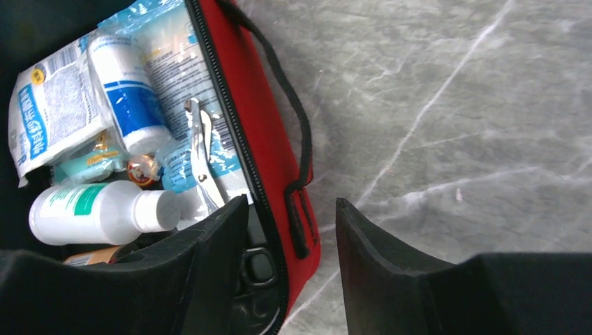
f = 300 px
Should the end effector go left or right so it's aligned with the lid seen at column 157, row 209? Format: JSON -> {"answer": "left"}
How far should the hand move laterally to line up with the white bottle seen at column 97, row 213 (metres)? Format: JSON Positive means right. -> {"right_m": -0.131}
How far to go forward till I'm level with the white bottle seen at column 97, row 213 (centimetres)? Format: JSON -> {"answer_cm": 2.3}
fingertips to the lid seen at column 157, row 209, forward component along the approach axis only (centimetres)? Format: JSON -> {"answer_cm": 2.5}
